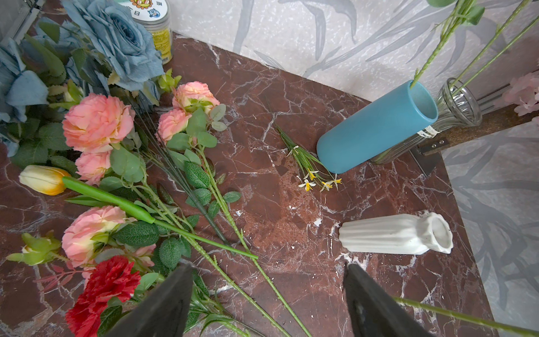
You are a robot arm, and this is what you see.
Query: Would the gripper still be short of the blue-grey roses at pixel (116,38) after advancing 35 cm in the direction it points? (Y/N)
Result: N
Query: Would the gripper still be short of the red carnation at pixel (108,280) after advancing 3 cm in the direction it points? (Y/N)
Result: Y
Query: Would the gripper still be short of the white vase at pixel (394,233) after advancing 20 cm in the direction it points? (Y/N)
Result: N
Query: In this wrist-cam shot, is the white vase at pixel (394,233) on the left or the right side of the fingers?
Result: Right
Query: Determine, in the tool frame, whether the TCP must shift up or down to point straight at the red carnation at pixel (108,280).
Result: Down
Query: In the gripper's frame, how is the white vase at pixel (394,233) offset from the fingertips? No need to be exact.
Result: 20 cm to the right / 14 cm down / 16 cm forward
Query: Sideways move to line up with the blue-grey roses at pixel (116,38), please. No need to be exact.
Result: 17 cm to the left
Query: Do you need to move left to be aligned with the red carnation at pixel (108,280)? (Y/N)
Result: Y
